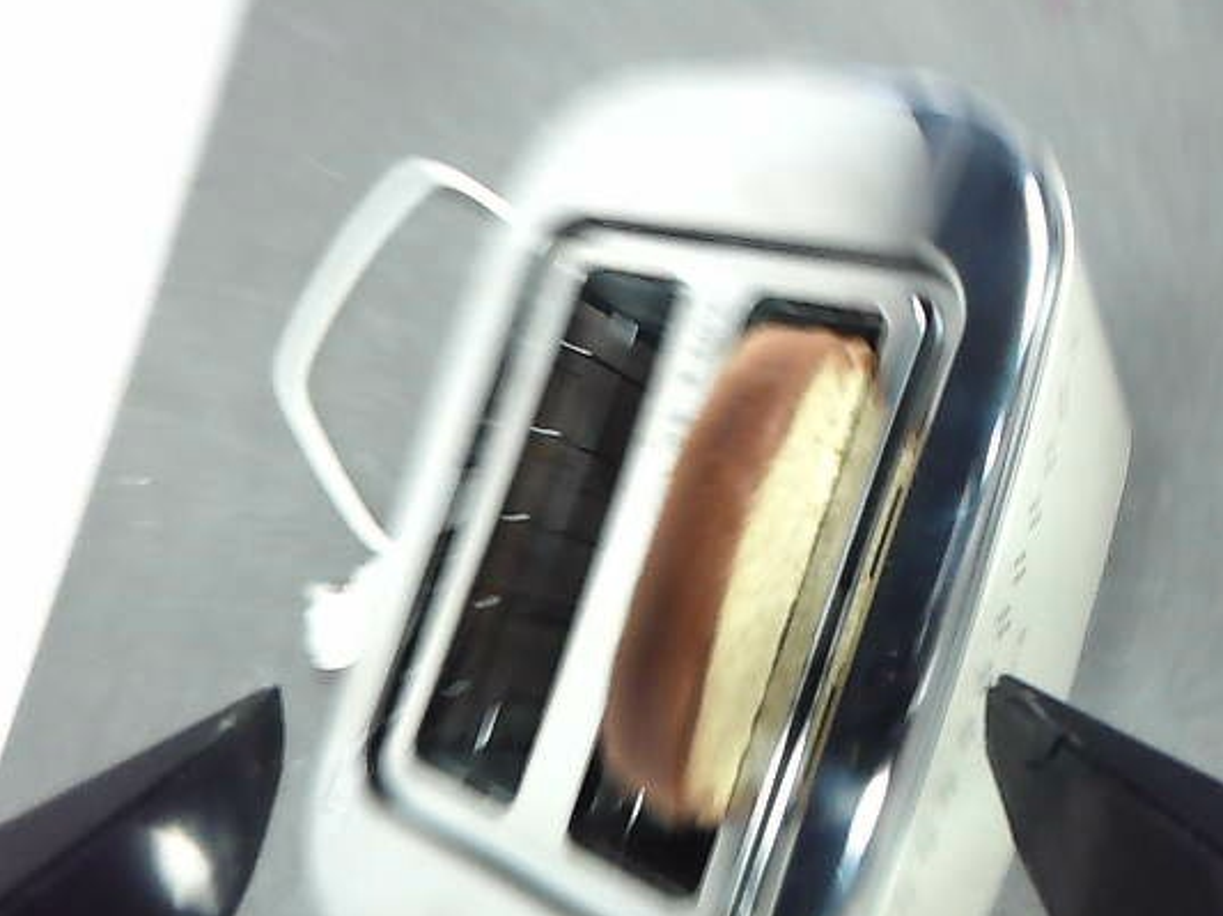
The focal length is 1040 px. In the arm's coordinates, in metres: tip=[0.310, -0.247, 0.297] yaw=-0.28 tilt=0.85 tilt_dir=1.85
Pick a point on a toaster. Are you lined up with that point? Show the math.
Toaster: pixel (806, 182)
Where the gripper would land if lowered straight down: (898, 770)
Error right in the image: about -0.005 m
Error up in the image: about 0.136 m
Image right, in the arm's axes = (cos(yaw), sin(yaw)) = (cos(-0.28), sin(-0.28)) = (0.961, -0.276)
Image up, in the arm's axes = (-sin(yaw), cos(yaw)) = (0.276, 0.961)
Move = error right * image right + error up * image up = -0.005 * (0.961, -0.276) + 0.136 * (0.276, 0.961) = (0.033, 0.132) m
Goal = tip + move = (0.310, -0.247) + (0.033, 0.132) = (0.343, -0.115) m
Length of the move = sqrt(0.033^2 + 0.132^2) = 0.136 m
Lined up (within 0.02 m)? 0.136 >= 0.02, so no
